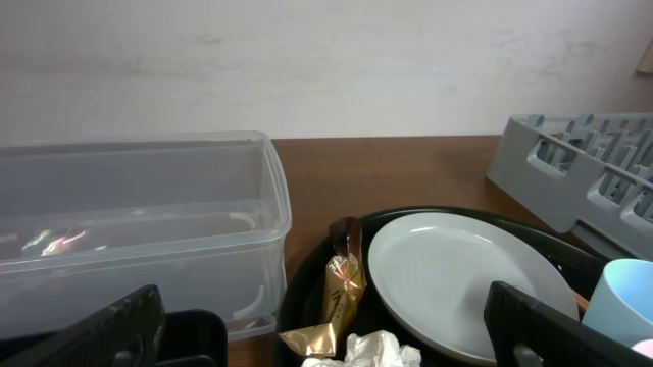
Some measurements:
### Does the round black tray seen at (x=579, y=266) appear somewhere other than left of the photo's centre?
[A] no
[B] yes
[B] yes

### To centre the round black tray seen at (x=579, y=266), which direction would be counterproductive to pan, left or right?
[A] right
[B] left
[B] left

